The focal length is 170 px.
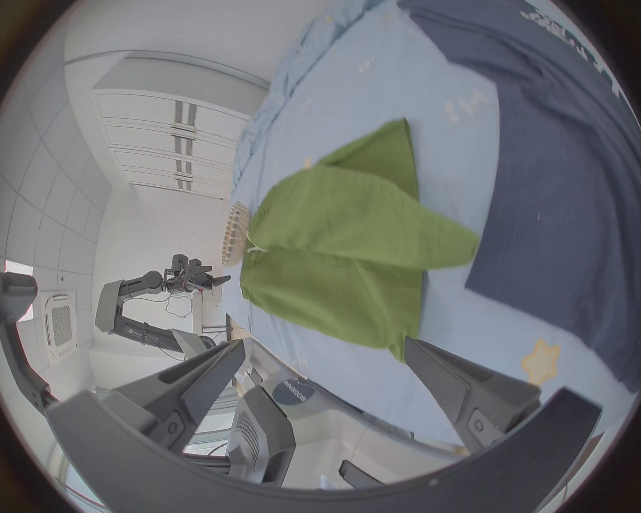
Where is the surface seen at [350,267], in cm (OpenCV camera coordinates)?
(3.8, 1.4, 21.4)

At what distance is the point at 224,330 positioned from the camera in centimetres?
308.3

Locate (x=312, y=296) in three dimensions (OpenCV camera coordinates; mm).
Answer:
(-10, 54, 232)

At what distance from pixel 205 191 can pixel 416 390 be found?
2.784 m

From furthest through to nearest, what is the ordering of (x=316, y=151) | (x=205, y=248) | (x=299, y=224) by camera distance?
1. (x=205, y=248)
2. (x=316, y=151)
3. (x=299, y=224)

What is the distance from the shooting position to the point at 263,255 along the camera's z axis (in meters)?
0.437

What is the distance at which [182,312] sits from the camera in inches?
102.85

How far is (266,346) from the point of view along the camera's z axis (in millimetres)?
430

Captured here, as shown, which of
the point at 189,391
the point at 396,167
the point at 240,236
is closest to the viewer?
the point at 189,391

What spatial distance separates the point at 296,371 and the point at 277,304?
0.479ft

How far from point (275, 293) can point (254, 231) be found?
17.9cm

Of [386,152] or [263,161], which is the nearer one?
[386,152]

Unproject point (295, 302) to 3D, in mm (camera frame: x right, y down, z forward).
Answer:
(-36, 69, 255)

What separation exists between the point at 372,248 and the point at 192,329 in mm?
3742

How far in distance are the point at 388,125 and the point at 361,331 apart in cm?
24.4

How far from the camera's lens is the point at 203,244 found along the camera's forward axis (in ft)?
8.684

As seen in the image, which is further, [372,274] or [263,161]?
[263,161]

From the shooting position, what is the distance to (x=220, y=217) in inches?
100.45

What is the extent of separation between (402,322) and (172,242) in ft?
10.988

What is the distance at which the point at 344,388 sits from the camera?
0.677 feet

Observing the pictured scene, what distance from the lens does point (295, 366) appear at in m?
0.306

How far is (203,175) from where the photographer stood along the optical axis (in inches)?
68.17

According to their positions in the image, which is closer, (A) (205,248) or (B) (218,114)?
(B) (218,114)
